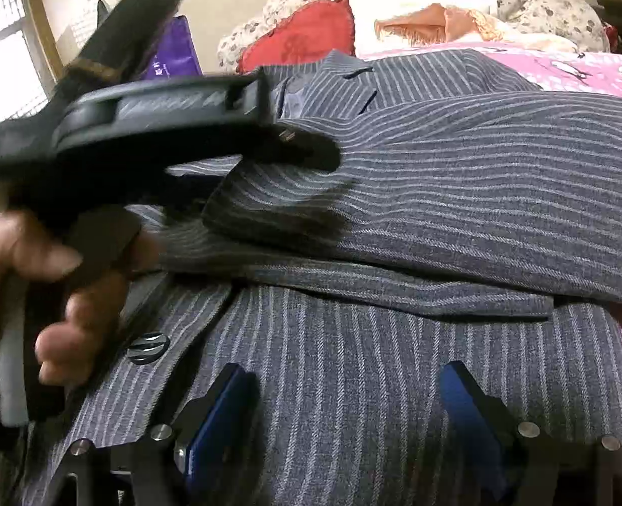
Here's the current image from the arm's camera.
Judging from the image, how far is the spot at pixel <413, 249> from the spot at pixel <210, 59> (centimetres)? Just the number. 127.2
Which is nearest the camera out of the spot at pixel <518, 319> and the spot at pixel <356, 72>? spot at pixel <518, 319>
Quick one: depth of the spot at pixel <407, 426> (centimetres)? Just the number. 8.7
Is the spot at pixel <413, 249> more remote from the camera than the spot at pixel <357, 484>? yes
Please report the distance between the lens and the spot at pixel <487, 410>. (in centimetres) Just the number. 7.0
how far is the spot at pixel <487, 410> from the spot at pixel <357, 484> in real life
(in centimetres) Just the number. 4.6
